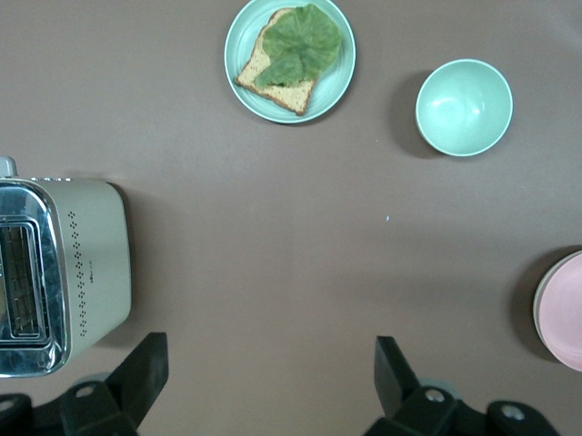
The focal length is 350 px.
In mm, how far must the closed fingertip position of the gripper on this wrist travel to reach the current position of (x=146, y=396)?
56

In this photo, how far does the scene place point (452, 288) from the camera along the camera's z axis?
579 mm

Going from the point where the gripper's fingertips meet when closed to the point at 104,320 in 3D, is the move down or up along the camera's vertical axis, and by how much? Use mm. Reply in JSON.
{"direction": "down", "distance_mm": 83}

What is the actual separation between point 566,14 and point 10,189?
2.629 ft

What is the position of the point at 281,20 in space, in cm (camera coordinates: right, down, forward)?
(-1.8, -30.1, 52.2)

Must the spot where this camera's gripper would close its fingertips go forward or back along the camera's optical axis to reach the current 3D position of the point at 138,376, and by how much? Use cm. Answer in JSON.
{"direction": "back", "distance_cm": 4.1}

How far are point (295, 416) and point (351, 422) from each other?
9.9 centimetres

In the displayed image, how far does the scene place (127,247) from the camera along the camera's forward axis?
58.3 centimetres

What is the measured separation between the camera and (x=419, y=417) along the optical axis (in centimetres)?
9.5

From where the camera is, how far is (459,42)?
539mm

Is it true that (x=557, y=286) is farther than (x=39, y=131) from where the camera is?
No

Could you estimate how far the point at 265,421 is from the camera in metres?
0.621

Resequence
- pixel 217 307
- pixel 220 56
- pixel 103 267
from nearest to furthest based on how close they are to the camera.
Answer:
pixel 103 267 < pixel 220 56 < pixel 217 307

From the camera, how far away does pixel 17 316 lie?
44.5cm

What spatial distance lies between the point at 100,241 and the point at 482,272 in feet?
1.947

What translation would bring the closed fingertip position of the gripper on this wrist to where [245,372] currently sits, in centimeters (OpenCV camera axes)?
(-7.3, 20.2, 44.9)

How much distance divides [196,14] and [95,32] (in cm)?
17.0

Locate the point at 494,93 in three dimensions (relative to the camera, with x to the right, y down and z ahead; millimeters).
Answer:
(294, -189, 512)

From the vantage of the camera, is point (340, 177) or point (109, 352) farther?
point (109, 352)

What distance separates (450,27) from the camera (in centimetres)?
53.7

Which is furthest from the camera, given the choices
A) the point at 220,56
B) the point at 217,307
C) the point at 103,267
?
the point at 217,307

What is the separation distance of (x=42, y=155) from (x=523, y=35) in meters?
0.797

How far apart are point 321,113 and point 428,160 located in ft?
0.612

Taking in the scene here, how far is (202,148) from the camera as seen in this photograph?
57.6 centimetres

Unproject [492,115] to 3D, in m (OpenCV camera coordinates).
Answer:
(0.296, -0.158, 0.521)

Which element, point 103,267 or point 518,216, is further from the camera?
point 518,216

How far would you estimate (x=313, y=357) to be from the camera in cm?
60.4
